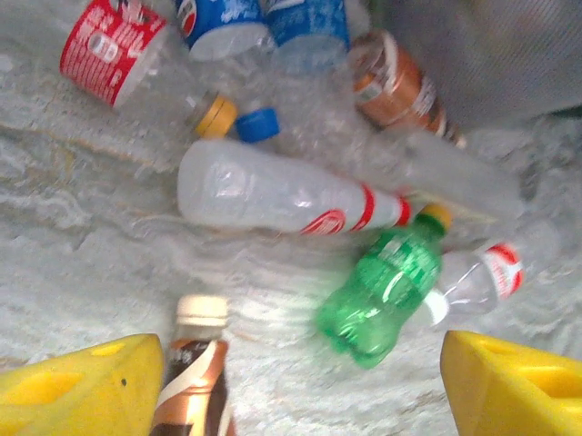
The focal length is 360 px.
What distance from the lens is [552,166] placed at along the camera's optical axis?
535 millimetres

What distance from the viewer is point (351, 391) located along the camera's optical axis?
0.309 metres

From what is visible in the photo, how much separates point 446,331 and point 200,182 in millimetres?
312

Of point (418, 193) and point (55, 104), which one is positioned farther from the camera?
point (418, 193)

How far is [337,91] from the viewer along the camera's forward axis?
0.320 metres

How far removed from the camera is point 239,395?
259 mm

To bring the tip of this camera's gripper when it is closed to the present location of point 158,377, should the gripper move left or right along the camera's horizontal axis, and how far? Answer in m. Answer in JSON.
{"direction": "left", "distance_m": 0.037}

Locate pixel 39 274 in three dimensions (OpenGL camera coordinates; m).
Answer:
(-0.150, -0.033, -0.206)

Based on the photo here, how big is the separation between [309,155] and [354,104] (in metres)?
0.064

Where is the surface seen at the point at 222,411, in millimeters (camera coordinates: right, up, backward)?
(-43, -114, -208)

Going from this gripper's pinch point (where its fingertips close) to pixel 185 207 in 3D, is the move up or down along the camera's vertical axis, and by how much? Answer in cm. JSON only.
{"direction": "up", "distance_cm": 4.2}

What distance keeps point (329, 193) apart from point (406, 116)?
4.70 inches

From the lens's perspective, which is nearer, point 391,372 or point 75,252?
point 75,252

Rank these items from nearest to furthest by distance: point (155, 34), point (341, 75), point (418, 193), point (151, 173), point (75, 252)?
point (155, 34), point (75, 252), point (151, 173), point (341, 75), point (418, 193)

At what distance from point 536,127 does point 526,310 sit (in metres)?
0.267

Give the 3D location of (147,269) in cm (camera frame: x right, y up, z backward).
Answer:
(-9.8, -3.4, -23.7)

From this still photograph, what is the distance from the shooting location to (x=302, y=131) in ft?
1.012

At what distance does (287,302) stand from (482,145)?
33.0cm

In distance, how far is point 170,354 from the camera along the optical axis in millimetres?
218

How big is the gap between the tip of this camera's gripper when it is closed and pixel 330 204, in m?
0.166

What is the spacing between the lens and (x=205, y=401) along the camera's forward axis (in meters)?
0.203

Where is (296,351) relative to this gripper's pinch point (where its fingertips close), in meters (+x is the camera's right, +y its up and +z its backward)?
(0.000, -0.072, -0.194)

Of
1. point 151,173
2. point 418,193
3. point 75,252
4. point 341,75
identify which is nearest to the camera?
point 75,252

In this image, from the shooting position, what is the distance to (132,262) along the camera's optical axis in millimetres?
232

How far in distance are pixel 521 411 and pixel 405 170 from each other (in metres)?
0.254

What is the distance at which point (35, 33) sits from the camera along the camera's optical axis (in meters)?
0.217

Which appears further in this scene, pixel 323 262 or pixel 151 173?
pixel 323 262
